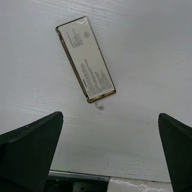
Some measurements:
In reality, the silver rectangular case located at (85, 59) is 0.05 metres wide.
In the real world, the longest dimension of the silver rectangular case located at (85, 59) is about 0.13 metres.
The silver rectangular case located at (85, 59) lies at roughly 0.25 metres from the camera.
